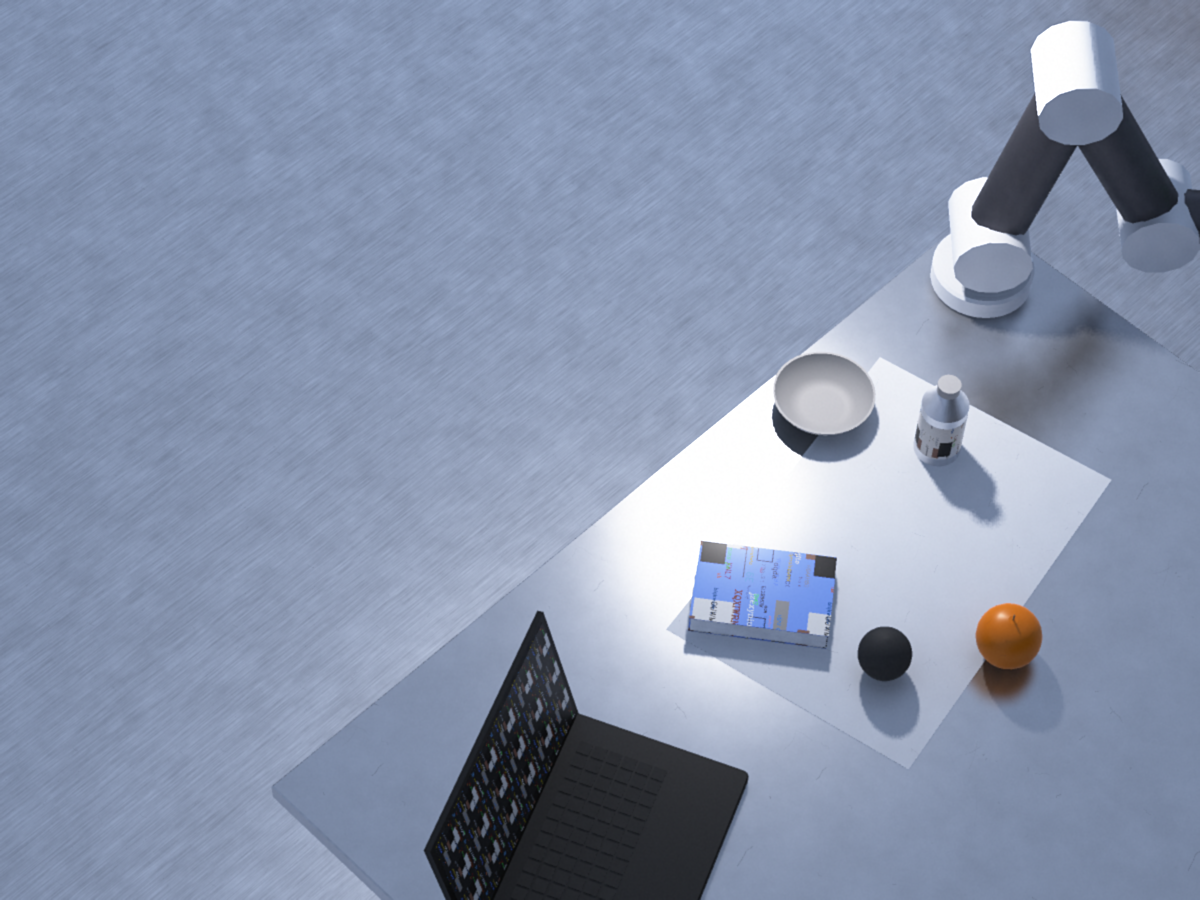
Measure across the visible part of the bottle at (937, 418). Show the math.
Real span ≈ 6.0 cm
Opposite edges: (919, 415), (965, 425)
Apparent span = √((965 - 919)² + (425 - 415)²) = 47 px
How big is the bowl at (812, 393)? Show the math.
Real span ≈ 13.3 cm
Opposite edges: (773, 393), (875, 393)
Apparent span = 875 - 773 = 102 px
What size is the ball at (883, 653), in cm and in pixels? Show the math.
Real span ≈ 6.6 cm
Opposite edges: (865, 672), (903, 634)
Apparent span = √((903 - 865)² + (672 - 634)²) = 54 px
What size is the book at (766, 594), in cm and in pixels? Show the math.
Real span ≈ 17.1 cm
Opposite edges: (694, 585), (831, 603)
Apparent span = √((831 - 694)² + (603 - 585)²) = 138 px
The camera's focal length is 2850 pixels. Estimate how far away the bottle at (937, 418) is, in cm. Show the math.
Distance from the camera = focal length × real span / apparent span = 2850 × 6.0 / 47 = 363.8 cm
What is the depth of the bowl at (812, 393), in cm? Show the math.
Distance from the camera = focal length × real span / apparent span = 2850 × 13.3 / 102 = 371.6 cm
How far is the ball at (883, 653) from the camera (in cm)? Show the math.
Distance from the camera = focal length × real span / apparent span = 2850 × 6.6 / 54 = 348.3 cm
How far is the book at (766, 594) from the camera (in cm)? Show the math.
Distance from the camera = focal length × real span / apparent span = 2850 × 17.1 / 138 = 353.2 cm
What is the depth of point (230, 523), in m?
4.395
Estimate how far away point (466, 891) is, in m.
3.220
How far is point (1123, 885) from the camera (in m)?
3.343
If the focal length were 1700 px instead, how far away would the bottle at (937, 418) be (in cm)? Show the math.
Distance from the camera = focal length × real span / apparent span = 1700 × 6.0 / 47 = 217.0 cm
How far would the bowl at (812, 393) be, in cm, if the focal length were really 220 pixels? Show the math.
Distance from the camera = focal length × real span / apparent span = 220 × 13.3 / 102 = 28.7 cm
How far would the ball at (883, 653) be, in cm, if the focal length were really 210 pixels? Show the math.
Distance from the camera = focal length × real span / apparent span = 210 × 6.6 / 54 = 25.7 cm
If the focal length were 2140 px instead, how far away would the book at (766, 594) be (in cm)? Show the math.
Distance from the camera = focal length × real span / apparent span = 2140 × 17.1 / 138 = 265.2 cm
